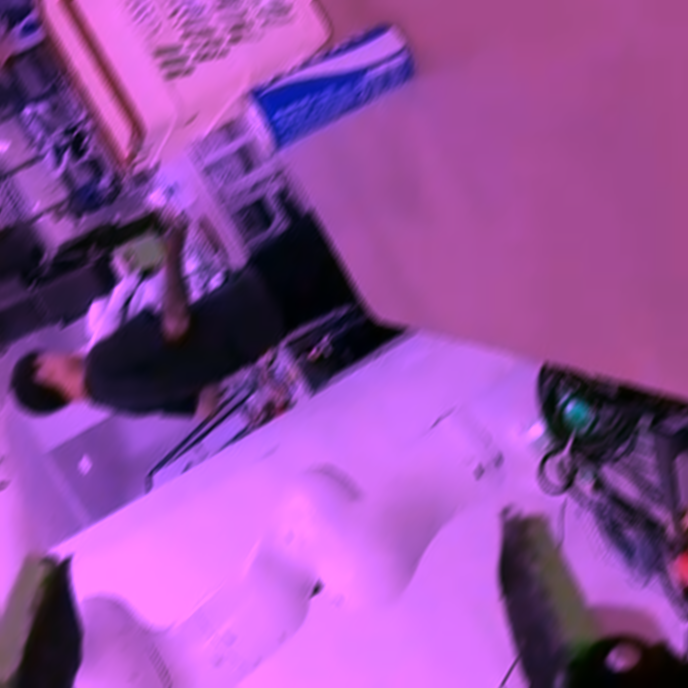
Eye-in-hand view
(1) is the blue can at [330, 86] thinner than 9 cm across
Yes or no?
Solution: Yes.
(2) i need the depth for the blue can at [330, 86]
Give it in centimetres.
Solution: Approximately 58.0 cm.
